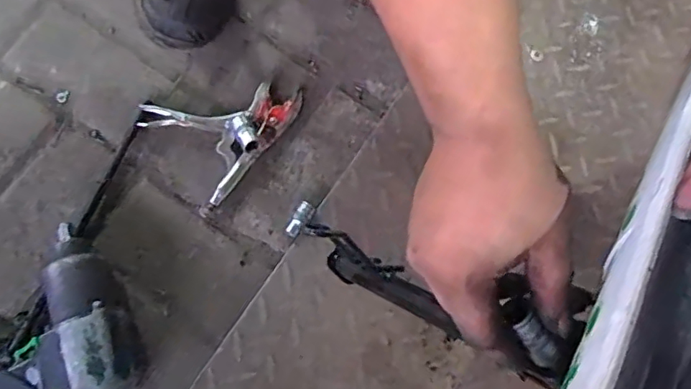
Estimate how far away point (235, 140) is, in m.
0.616
